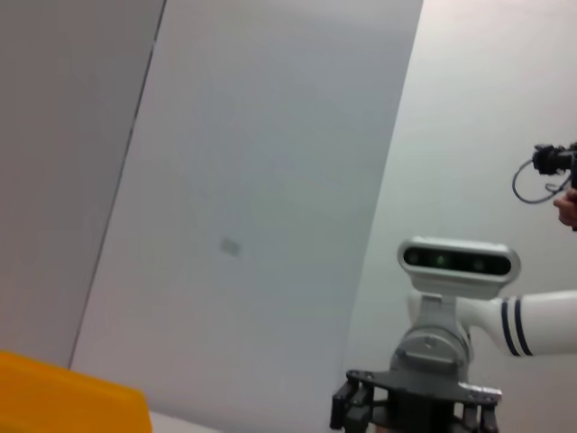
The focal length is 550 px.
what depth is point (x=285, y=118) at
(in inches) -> ~34.3 in
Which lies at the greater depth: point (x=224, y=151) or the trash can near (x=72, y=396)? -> Point (x=224, y=151)
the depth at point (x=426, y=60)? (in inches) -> ~98.2 in
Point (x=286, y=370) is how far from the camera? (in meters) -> ~0.816 m
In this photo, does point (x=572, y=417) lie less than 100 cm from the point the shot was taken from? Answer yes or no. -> No
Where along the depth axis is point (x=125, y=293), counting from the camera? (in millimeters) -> ~857 mm
